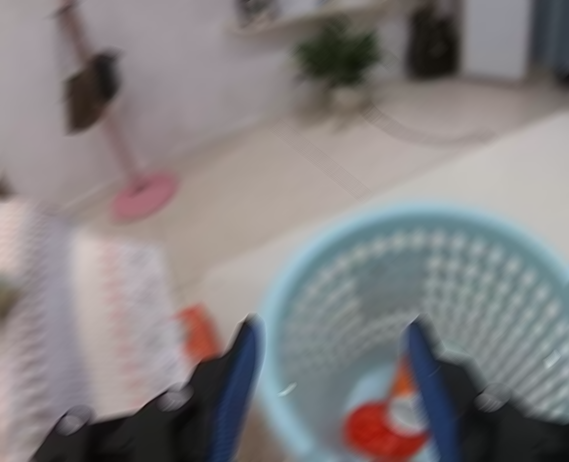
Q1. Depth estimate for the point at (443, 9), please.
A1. around 194.6 cm

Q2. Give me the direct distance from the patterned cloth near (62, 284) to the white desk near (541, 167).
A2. around 92.3 cm

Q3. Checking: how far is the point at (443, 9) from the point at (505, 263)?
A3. around 242.1 cm

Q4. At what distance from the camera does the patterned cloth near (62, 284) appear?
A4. around 22.1 cm

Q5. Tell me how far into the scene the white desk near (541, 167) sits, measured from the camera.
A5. around 69.3 cm

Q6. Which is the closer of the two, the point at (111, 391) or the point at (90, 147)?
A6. the point at (111, 391)

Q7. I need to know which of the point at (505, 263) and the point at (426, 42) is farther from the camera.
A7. the point at (426, 42)

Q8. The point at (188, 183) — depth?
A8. around 168.2 cm

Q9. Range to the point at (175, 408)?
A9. around 7.3 cm

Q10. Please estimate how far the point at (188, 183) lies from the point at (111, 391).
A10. around 157.6 cm

